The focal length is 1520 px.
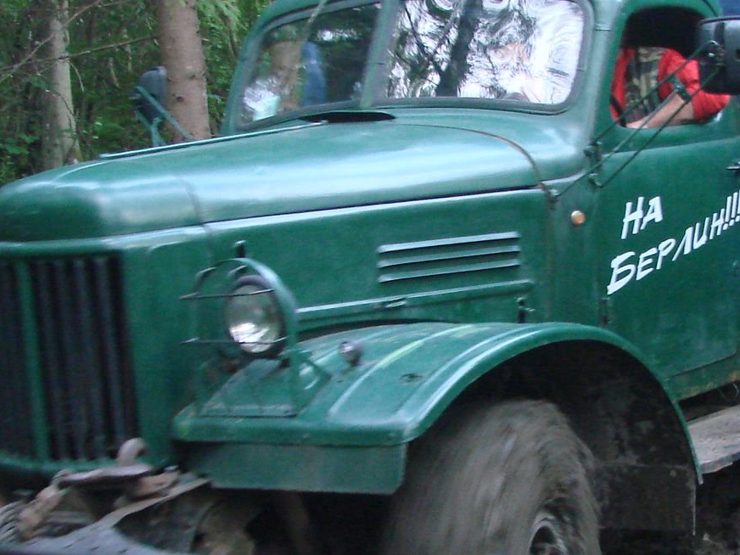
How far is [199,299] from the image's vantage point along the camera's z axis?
3.69 meters

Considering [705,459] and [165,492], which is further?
[705,459]

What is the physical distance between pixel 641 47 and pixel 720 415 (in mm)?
1417

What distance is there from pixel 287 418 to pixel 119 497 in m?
0.45

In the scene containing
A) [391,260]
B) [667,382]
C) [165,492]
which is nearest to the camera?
[165,492]

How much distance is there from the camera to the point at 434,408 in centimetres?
337

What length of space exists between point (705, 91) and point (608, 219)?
53 centimetres

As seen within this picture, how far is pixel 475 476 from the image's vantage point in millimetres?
3659

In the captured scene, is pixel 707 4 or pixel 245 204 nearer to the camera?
pixel 245 204

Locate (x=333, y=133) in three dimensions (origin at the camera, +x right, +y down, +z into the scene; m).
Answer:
(-0.11, -0.43, 4.61)

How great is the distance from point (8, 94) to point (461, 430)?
6720 mm

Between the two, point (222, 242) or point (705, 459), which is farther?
point (705, 459)

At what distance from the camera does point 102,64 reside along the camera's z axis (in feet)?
34.1

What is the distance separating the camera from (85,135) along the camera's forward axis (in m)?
10.9

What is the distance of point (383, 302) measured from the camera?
4161 mm

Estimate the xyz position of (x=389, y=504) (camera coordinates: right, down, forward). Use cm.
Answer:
(5, 55, 368)

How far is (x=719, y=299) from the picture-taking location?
5.48 meters

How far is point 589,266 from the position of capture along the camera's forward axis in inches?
188

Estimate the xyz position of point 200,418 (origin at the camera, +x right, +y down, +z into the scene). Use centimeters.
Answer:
(-39, 33, 356)

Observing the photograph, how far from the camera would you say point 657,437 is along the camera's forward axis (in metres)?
4.50

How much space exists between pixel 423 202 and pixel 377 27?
1.12m

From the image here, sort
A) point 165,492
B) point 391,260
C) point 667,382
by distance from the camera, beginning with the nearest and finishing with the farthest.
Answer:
point 165,492, point 391,260, point 667,382

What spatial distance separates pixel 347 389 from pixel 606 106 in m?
1.79
